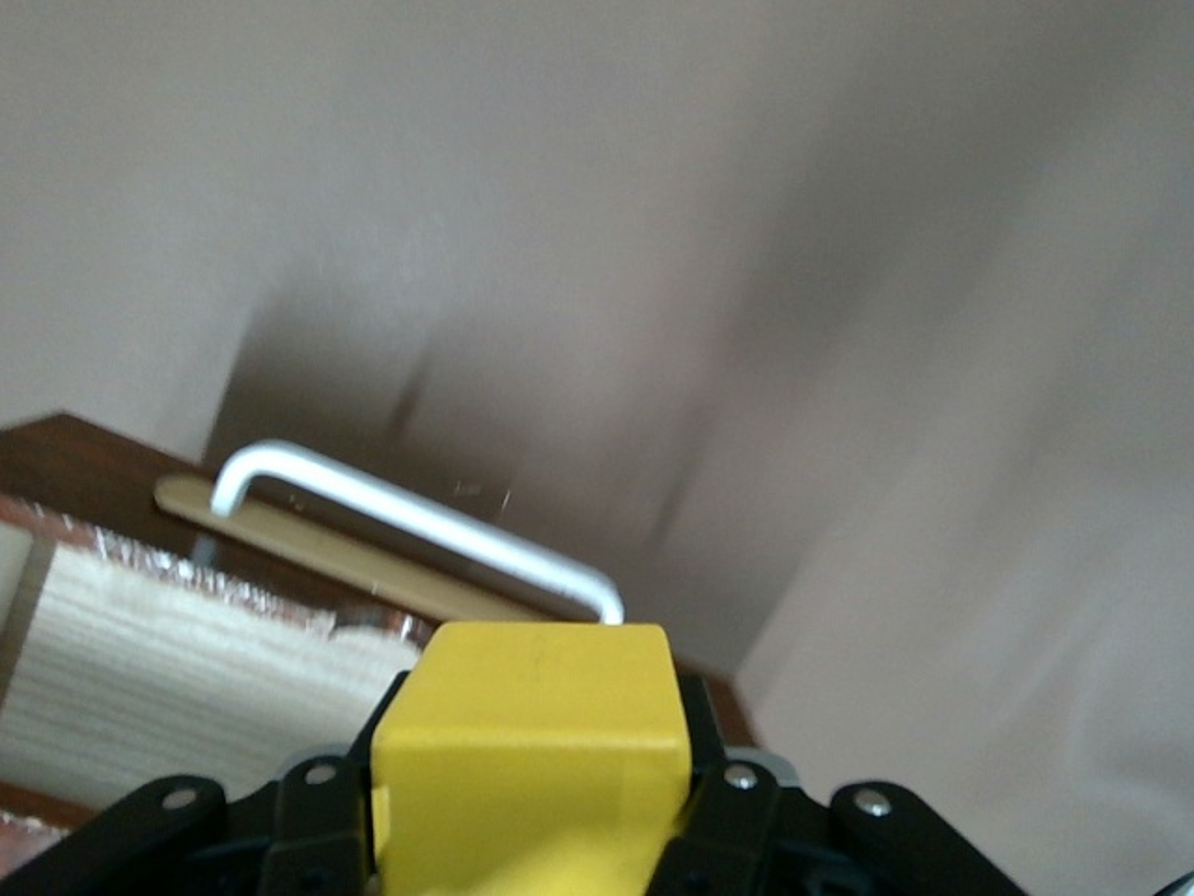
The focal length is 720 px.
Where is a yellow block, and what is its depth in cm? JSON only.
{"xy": [532, 756], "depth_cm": 11.5}
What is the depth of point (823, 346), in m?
0.425
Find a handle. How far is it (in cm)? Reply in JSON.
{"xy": [370, 495], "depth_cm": 27.5}
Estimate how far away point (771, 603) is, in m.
0.471
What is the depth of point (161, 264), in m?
0.391
